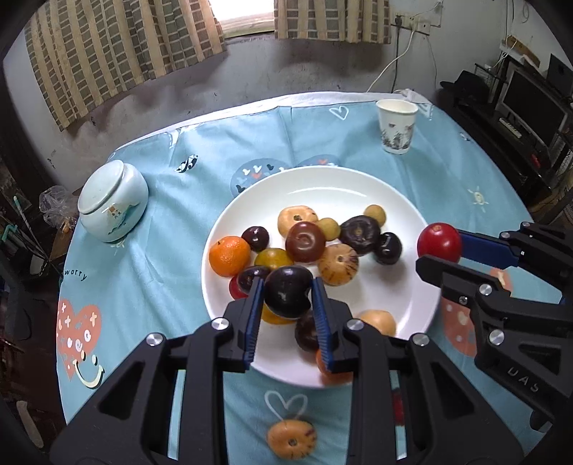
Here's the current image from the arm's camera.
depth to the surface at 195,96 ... 30 inches
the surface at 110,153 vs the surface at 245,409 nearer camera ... The surface at 245,409
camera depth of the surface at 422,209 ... 10 inches
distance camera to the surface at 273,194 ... 11 inches
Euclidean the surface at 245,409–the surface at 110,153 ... 49 inches
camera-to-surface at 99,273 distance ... 10 inches
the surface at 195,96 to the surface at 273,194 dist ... 32 inches
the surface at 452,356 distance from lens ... 6 inches
